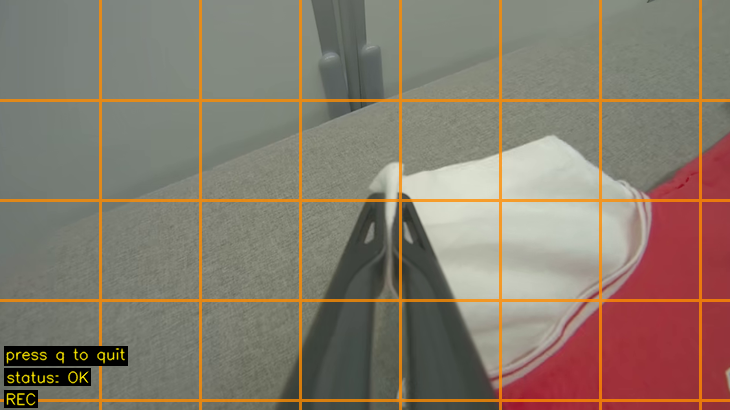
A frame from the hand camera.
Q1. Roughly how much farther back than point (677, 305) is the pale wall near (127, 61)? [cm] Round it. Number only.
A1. 23

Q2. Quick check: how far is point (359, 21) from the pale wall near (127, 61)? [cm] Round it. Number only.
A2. 32

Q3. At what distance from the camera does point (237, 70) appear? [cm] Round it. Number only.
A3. 46

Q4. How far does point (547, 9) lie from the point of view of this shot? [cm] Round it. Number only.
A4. 60

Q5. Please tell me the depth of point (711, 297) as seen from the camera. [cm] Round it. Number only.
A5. 16

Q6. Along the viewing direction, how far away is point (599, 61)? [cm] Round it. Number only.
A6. 31

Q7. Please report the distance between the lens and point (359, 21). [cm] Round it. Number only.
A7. 47

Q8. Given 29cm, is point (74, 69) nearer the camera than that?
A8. Nope.

